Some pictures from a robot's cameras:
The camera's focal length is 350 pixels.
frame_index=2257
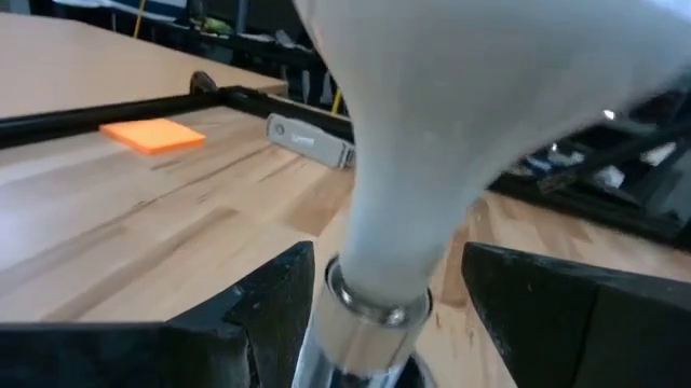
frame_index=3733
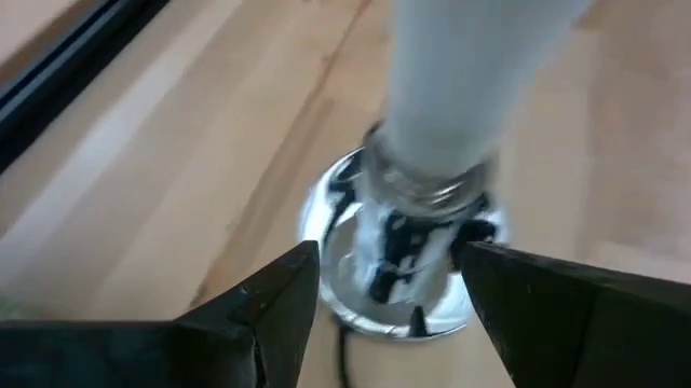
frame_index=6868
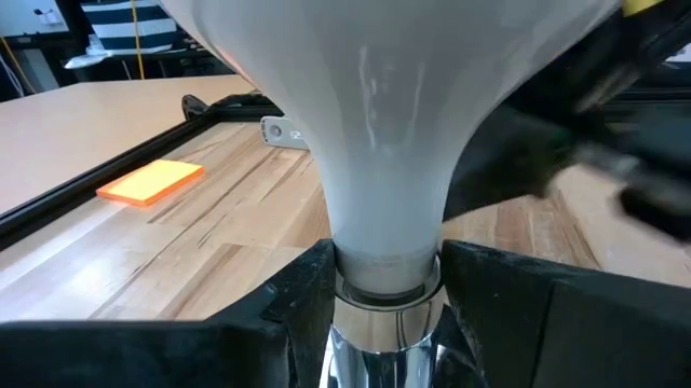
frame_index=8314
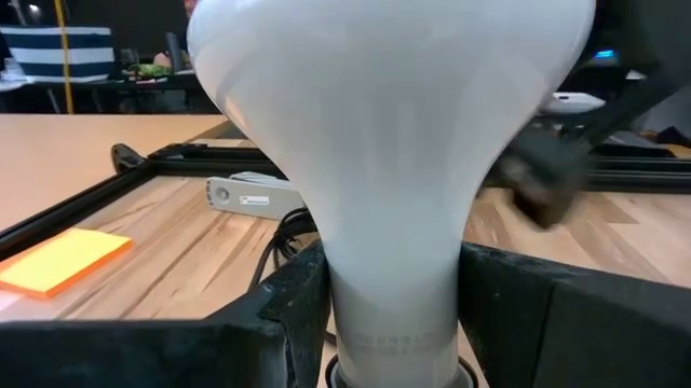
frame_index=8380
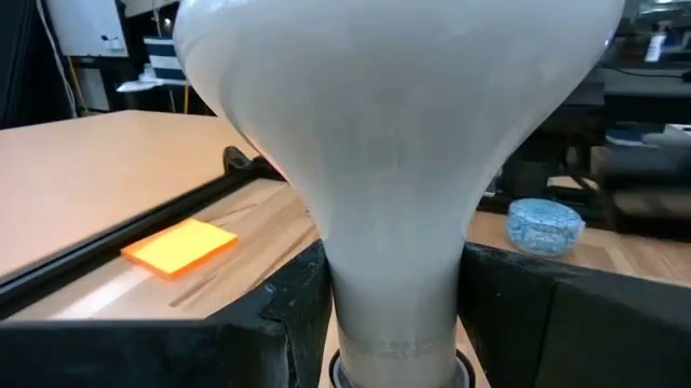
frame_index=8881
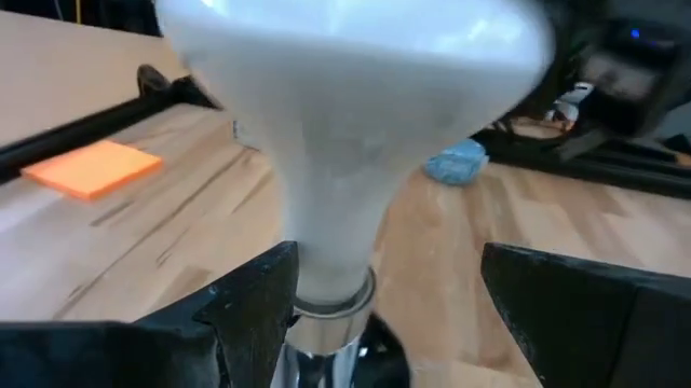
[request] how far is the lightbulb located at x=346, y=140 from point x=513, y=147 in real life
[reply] 42.1 cm
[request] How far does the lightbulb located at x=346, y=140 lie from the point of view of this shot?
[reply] 8.1 cm
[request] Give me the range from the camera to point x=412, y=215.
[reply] 31.8 cm
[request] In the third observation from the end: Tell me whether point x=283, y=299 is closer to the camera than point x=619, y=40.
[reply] Yes
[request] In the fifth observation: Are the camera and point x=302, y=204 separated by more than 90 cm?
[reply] No
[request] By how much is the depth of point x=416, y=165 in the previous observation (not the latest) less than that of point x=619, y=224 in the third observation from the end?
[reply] 27.1 cm
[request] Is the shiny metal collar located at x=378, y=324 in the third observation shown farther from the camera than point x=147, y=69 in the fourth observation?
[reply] No
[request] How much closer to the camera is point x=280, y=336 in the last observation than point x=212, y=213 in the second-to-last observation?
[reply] 35.1 cm
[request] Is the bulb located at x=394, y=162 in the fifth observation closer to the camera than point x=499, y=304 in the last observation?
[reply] Yes
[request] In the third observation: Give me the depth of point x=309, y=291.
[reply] 7.2 cm
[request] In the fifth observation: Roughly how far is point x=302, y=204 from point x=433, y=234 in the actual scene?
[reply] 40.8 cm
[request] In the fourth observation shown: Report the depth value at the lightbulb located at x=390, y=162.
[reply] 7.0 cm
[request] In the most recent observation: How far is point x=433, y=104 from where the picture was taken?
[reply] 7.1 cm
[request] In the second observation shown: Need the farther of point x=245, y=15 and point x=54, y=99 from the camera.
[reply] Point x=245, y=15
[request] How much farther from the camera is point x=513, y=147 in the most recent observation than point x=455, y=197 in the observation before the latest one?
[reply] 36.8 cm
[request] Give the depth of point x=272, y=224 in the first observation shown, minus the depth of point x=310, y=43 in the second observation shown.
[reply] 4.5 cm
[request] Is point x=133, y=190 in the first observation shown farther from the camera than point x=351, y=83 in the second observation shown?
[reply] Yes
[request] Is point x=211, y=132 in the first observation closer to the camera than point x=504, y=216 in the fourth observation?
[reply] No
